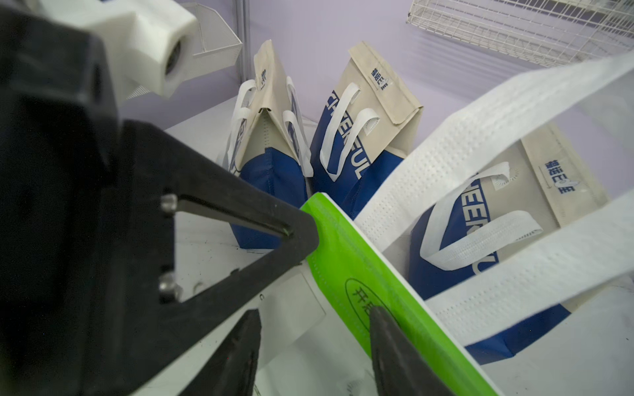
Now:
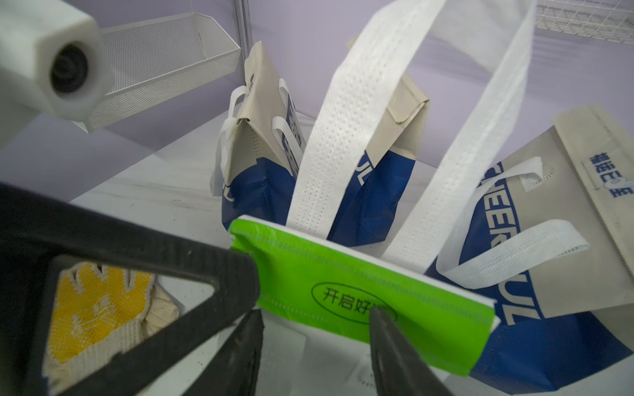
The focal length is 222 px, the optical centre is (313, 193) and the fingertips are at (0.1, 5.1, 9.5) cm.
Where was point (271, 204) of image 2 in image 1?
[273, 192]
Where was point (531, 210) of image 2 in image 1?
[499, 205]
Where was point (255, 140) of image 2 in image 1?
[266, 130]
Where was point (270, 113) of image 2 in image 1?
[281, 106]
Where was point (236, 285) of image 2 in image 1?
[305, 234]
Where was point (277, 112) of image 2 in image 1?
[286, 106]
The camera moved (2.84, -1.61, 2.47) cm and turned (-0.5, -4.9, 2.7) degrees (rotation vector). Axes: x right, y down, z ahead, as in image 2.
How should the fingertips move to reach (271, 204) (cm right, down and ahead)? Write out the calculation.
Same point in image 1: (273, 192)
Lens distortion: small
Without the rotation = (273, 192) rotated by (0.5, 4.9, -2.7) degrees = (292, 192)
Disparity in x = 292 - 271 = 21 px
Pixels from centre = 292 - 313 = -21 px
Depth = (focal length · move right - pixels from centre · move ahead) / disparity = (222 · 2.84 - (-21) · 2.47) / 21 = (630.48 - (-51.87)) / 21 = 682.35 / 21 = 32.5 cm
Right of the camera = (x - centre x) · depth / focal length = (271 - 313) · 32.5 / 222 = -6.1 cm
Down from the camera = (y - centre y) · depth / focal length = (204 - 193) · 32.5 / 222 = 1.6 cm
From the fingertips = (right, down, depth) - fingertips = (-6.1, 1.6, 32.5) - (0.1, 5.1, 9.5) = (-6.2, -3.5, 23.0) cm
Between the fingers? no
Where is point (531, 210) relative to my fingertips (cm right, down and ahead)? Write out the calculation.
Same point in image 1: (499, 205)
Lens distortion: small
Without the rotation = (499, 205) rotated by (0.5, 4.9, -2.7) degrees = (534, 194)
Disparity in y = 194 - 210 = -16 px
Pixels from centre = 194 - 193 = 1 px
Depth = (focal length · move down - pixels from centre · move ahead) / disparity = (222 · (-1.61) - 1 · 2.47) / (-16) = (-357.42 - 2.47) / (-16) = -359.89 / (-16) = 22.5 cm
Right of the camera ≈ 22.2 cm
Down from the camera ≈ 1.6 cm
From the fingertips = (right, down, depth) - fingertips = (22.2, 1.6, 22.5) - (0.1, 5.1, 9.5) = (22.1, -3.5, 13.0) cm
Between the fingers? no
